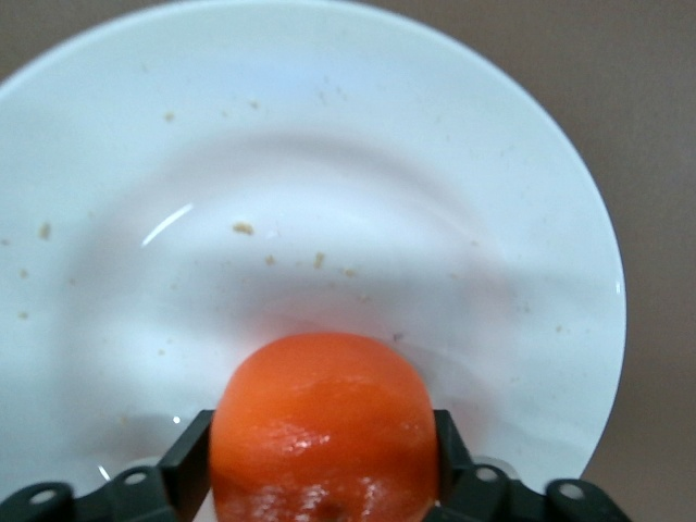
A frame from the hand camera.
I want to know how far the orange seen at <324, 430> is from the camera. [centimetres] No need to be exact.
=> The orange seen at <324, 430> sits about 11 centimetres away.
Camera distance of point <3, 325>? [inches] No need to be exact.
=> Roughly 5 inches.
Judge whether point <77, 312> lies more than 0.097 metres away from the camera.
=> Yes.
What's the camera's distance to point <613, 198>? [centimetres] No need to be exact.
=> Looks like 17 centimetres.
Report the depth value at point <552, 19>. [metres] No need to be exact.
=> 0.15 metres, roughly.
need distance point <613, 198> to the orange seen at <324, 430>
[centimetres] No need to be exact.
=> Best guess: 14 centimetres.
